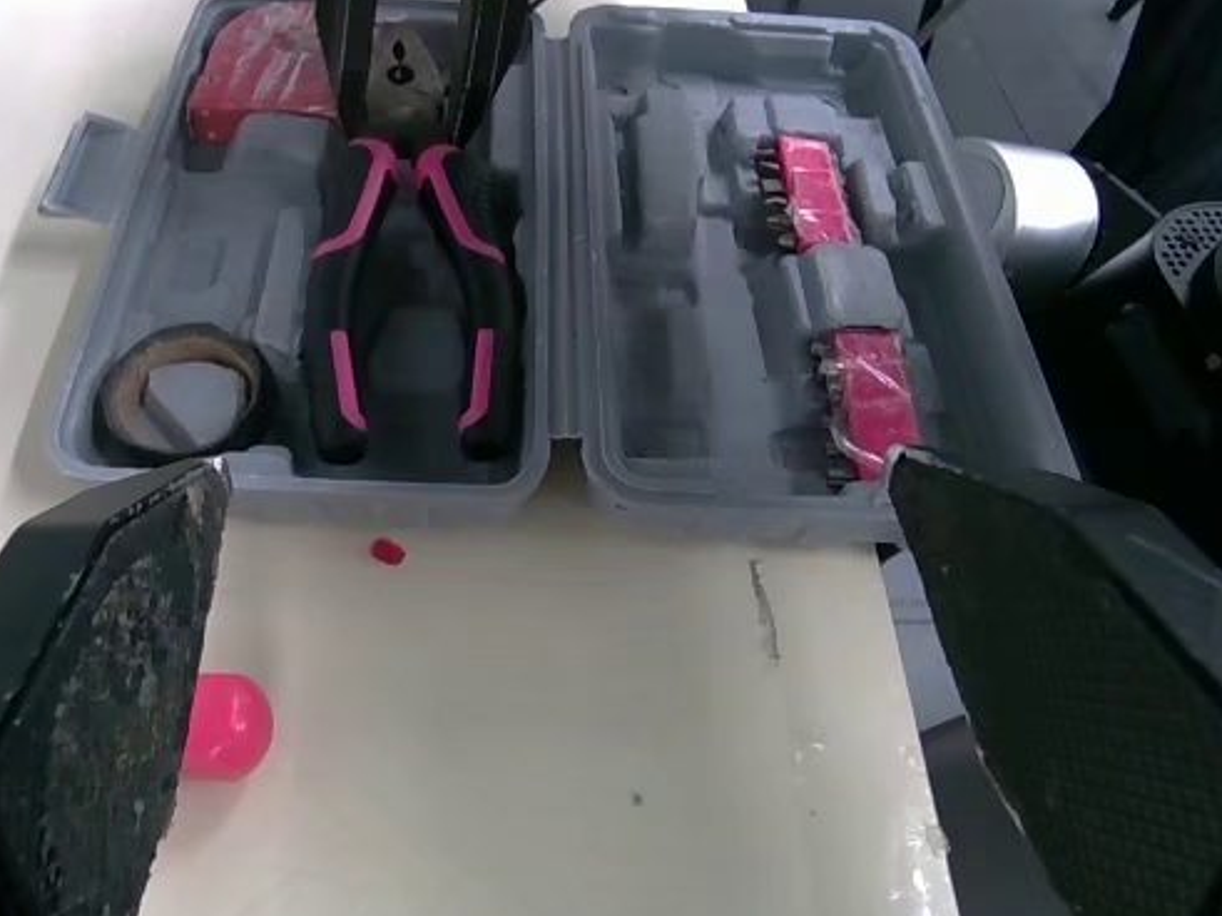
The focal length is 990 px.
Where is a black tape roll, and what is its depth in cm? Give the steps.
Pixel: (177, 344)
Opposite edges: (95, 408), (271, 376)
Span in the image = sqrt((271 - 95)^2 + (408 - 376)^2) = 179 px
True span: about 4.3 cm
Distance = focal length * true span / span in the image = 990 * 4.3 / 179 = 23.8 cm
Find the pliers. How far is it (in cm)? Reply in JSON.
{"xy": [359, 177], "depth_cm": 27.2}
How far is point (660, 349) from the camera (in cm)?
25.9
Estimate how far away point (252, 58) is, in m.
0.313
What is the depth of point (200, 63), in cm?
31.6
